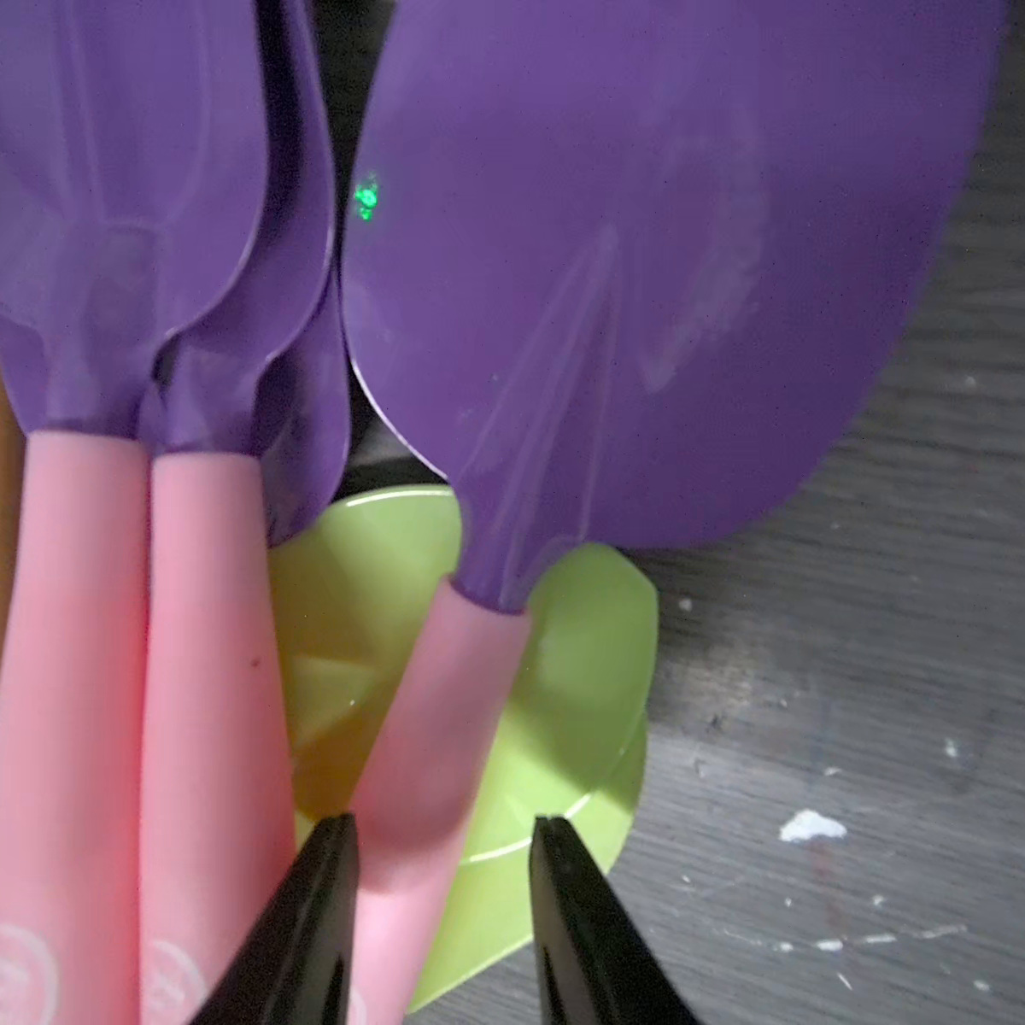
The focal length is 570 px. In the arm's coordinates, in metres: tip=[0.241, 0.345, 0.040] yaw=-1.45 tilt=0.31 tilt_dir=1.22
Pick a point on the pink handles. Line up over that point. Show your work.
Pink handles: pixel (55, 710)
Spot straight below the gripper: (461, 844)
Error right in the picture ~ -0.058 m
Error up in the picture ~ 0.025 m
Picture right, in the arm's axes = (cos(yaw), sin(yaw)) = (cos(-1.45), sin(-1.45)) = (0.121, -0.993)
Picture up, in the arm's axes = (-sin(yaw), cos(yaw)) = (0.993, 0.121)
Move = error right * picture right + error up * picture up = -0.058 * (0.121, -0.993) + 0.025 * (0.993, 0.121) = (0.018, 0.061) m
Target = tip + move = (0.241, 0.345) + (0.018, 0.061) = (0.259, 0.406) m
Length of the move = sqrt(0.018**2 + 0.061**2) = 0.064 m
Lined up before moving (within 0.02 m)? 0.064 >= 0.02, so no
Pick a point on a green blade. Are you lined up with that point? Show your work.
Green blade: pixel (588, 674)
Spot straight below the gripper: (461, 844)
Error right in the picture ~ 0.018 m
Error up in the picture ~ 0.023 m
Picture right, in the arm's axes = (cos(yaw), sin(yaw)) = (cos(-1.45), sin(-1.45)) = (0.121, -0.993)
Picture up, in the arm's axes = (-sin(yaw), cos(yaw)) = (0.993, 0.121)
Move = error right * picture right + error up * picture up = 0.018 * (0.121, -0.993) + 0.023 * (0.993, 0.121) = (0.025, -0.015) m
Target = tip + move = (0.241, 0.345) + (0.025, -0.015) = (0.266, 0.330) m
Length of the move = sqrt(0.025**2 + (-0.015)**2) = 0.029 m
Lined up (within 0.02 m)? 0.029 >= 0.02, so no
